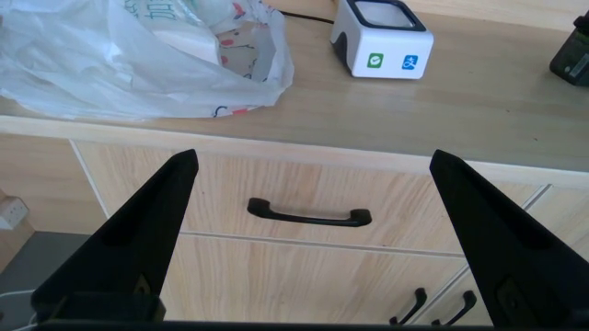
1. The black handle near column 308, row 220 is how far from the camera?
0.281 meters.
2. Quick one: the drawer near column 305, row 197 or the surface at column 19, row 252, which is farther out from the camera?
The surface at column 19, row 252.
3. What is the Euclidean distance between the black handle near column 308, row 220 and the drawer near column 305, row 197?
0.024 meters.
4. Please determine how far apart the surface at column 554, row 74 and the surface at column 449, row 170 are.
0.450 meters.
